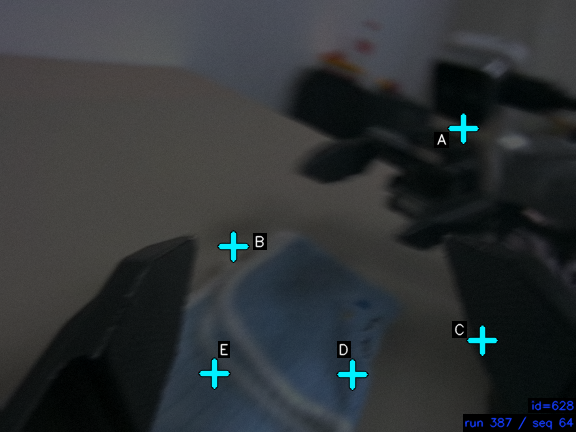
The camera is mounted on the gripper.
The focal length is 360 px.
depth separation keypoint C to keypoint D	0.126 m.
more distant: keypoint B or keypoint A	Keypoint B.
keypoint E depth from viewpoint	0.184 m.
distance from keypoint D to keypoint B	0.138 m.
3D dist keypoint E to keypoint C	0.142 m.
